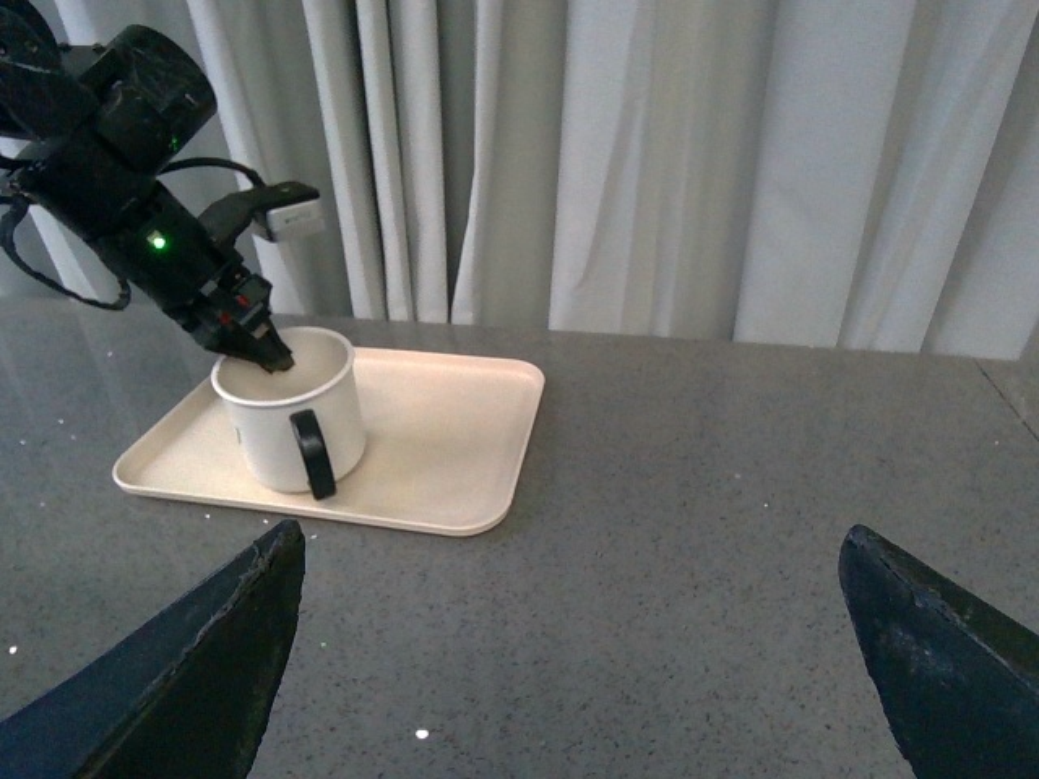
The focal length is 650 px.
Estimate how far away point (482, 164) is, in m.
0.585
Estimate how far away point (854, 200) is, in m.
0.539
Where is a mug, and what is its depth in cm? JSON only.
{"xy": [284, 406], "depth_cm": 41.3}
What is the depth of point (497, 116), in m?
0.570
